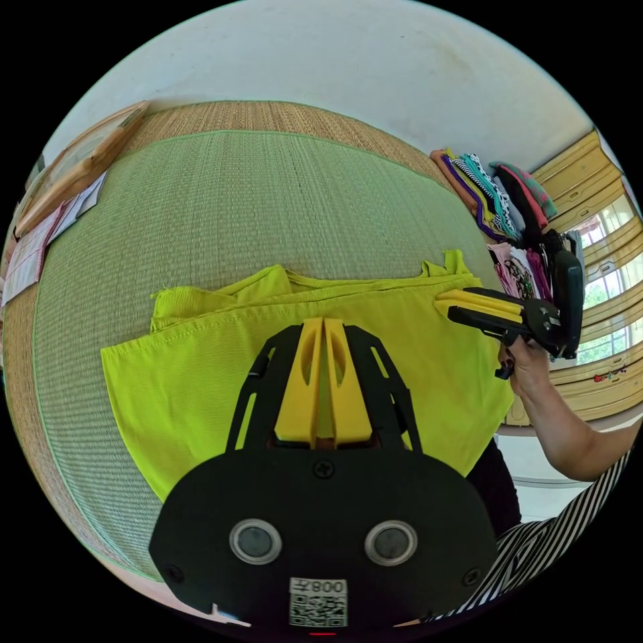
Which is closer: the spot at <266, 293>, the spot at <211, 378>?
The spot at <211, 378>.
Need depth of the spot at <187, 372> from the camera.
0.124 m.
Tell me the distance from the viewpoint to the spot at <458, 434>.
0.231 m.
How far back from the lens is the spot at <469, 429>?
0.241 m.
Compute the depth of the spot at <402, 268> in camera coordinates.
0.281 m.
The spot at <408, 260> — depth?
0.292 m.
